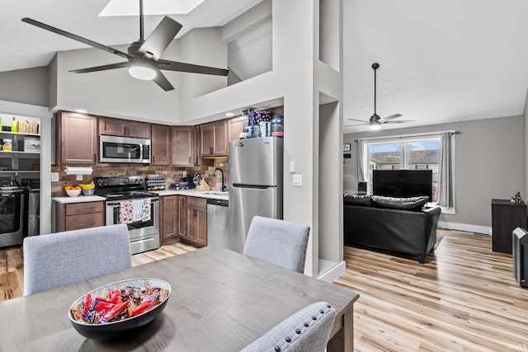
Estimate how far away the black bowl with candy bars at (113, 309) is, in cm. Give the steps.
Edges: (72, 324), (171, 286)
Actual size ≈ 31.6 cm
Size in the image = √((171 − 72)² + (324 − 286)²) = 106 px
Focal length ≈ 270 px
Depth = focal length × actual size ÷ size in the image = 270 × 31.6 ÷ 106 = 80.5 cm
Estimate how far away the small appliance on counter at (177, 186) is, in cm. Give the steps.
Edges: (168, 187), (188, 185)
Actual size ≈ 35.6 cm
Size in the image = √((188 − 168)² + (187 − 185)²) = 20 px
Depth = focal length × actual size ÷ size in the image = 270 × 35.6 ÷ 20 = 480.6 cm
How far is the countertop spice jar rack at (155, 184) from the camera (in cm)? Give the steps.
Edges: (145, 183), (165, 183)
Actual size ≈ 35.1 cm
Size in the image = 165 − 145 = 20 px
Depth = focal length × actual size ÷ size in the image = 270 × 35.1 ÷ 20 = 473.9 cm
